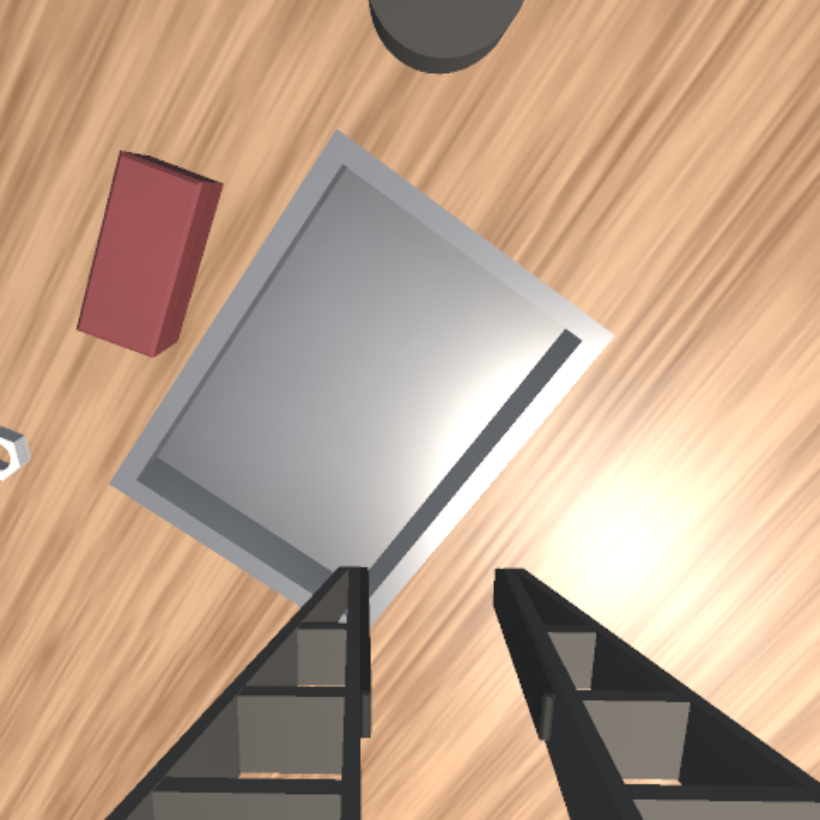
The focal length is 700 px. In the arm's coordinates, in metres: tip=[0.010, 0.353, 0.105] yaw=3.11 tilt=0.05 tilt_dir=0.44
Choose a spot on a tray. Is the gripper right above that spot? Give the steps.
Tray: at (356, 386)
Going straight down, the gripper lands at: (412, 398)
Error right in the picture ≈ -0.020 m
Error up in the picture ≈ 0.004 m
Picture right, in the arm's axes = (cos(yaw), sin(yaw)) = (cos(3.11), sin(3.11)) = (-1.000, 0.032)
Picture up, in the arm's axes = (-sin(yaw), cos(yaw)) = (-0.032, -1.000)
Move = error right × picture right + error up × picture up = -0.020 × (-1.000, 0.032) + 0.004 × (-0.032, -1.000) = (0.020, -0.005) m
New position = tip + move = (0.010, 0.353) + (0.020, -0.005) = (0.030, 0.348) m
Distance to move = √(0.020² + (-0.005)²) = 0.021 m
Lined up (within 0.02 m)? 0.021 ≥ 0.02, so no
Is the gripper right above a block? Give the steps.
Block: at (147, 253)
Going straight down, the gripper lands at: (412, 398)
Error right in the picture ≈ -0.081 m
Error up in the picture ≈ 0.050 m
Picture right, in the arm's axes = (cos(yaw), sin(yaw)) = (cos(3.11), sin(3.11)) = (-1.000, 0.032)
Picture up, in the arm's axes = (-sin(yaw), cos(yaw)) = (-0.032, -1.000)
Move = error right × picture right + error up × picture up = -0.081 × (-1.000, 0.032) + 0.050 × (-0.032, -1.000) = (0.079, -0.053) m
New position = tip + move = (0.010, 0.353) + (0.079, -0.053) = (0.089, 0.300) m
Distance to move = √(0.079² + (-0.053)²) = 0.095 m
Lined up (within 0.02 m)? 0.095 ≥ 0.02, so no
